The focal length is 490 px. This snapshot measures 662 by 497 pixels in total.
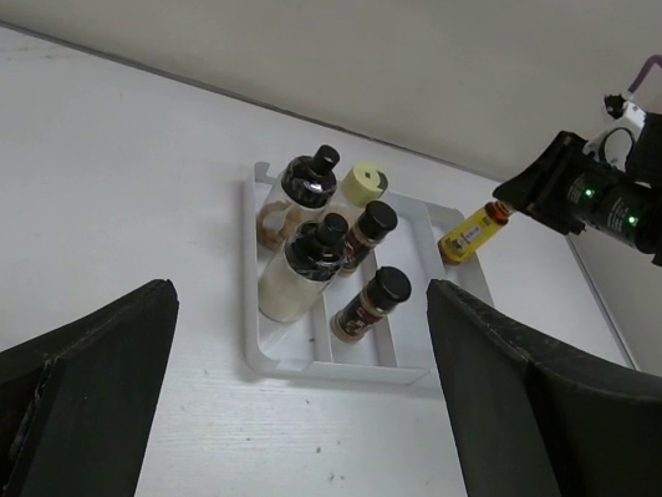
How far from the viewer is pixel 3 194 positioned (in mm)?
462

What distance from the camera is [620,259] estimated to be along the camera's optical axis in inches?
35.71

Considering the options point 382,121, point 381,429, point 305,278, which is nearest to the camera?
point 305,278

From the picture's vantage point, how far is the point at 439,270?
66.2 centimetres

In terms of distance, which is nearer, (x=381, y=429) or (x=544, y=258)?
(x=381, y=429)

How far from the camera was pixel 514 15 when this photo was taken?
68.9 centimetres

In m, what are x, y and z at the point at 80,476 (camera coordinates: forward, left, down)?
(0.090, 0.047, 0.042)

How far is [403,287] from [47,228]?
354mm

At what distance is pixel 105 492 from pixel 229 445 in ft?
1.17

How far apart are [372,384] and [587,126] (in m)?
0.66

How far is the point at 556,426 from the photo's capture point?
7.0 centimetres

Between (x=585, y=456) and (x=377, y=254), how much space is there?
1.938 feet

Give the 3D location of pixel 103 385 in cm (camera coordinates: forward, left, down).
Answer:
(9.9, 4.7, 2.8)

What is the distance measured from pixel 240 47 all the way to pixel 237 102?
0.08 meters

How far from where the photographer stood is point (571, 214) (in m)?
0.51

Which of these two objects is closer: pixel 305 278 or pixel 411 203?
pixel 305 278

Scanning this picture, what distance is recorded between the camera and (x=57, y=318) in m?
0.42

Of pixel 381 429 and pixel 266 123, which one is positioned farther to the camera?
pixel 266 123

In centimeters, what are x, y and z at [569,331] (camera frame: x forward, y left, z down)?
(75.7, -36.7, 12.8)

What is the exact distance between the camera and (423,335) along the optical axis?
60.8cm

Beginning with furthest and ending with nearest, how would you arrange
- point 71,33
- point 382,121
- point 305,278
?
1. point 382,121
2. point 71,33
3. point 305,278

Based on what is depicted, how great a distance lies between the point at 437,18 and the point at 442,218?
0.936 ft

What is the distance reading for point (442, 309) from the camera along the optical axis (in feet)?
0.43
